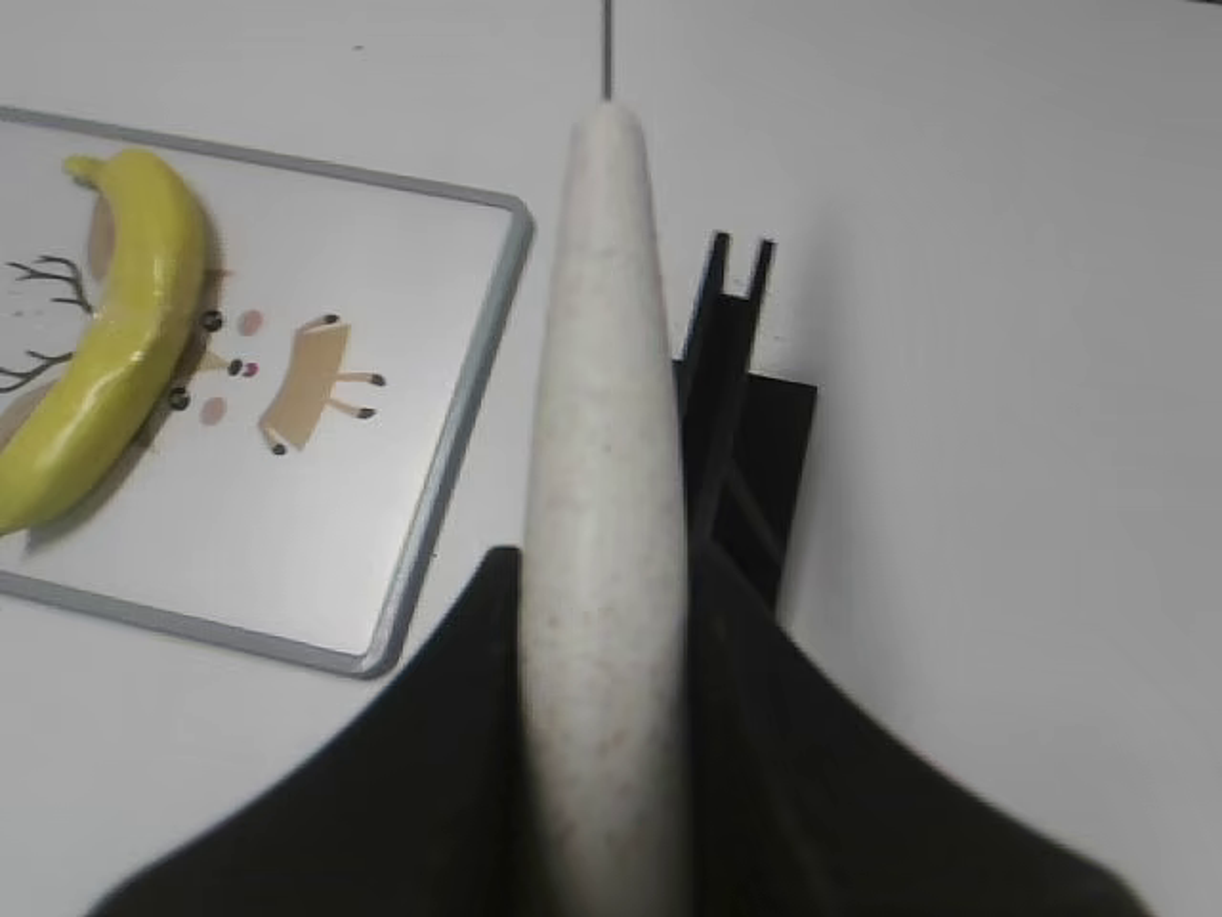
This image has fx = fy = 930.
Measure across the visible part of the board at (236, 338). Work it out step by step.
Actual size ≈ 22.8 cm
Edge pixels: (183, 635), (269, 154)
Size in pixels = √((269 − 183)² + (635 − 154)²) = 489 px
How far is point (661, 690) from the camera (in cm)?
9.6
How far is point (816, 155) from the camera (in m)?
0.445
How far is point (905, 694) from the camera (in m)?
0.360
